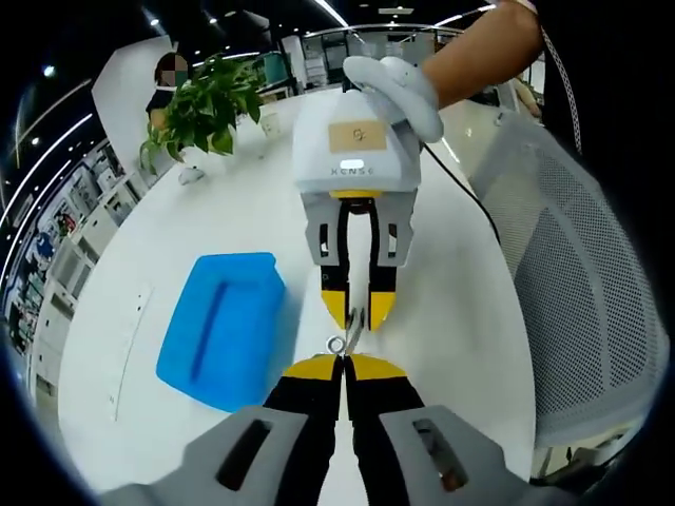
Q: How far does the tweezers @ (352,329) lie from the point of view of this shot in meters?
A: 0.209
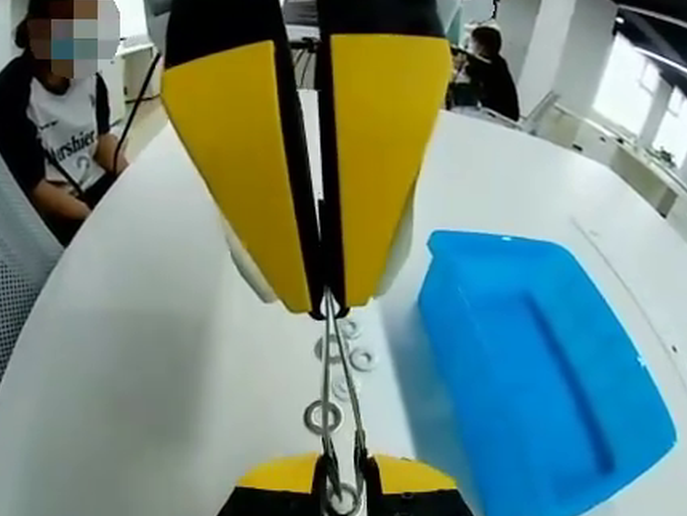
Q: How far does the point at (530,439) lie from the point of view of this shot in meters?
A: 0.149
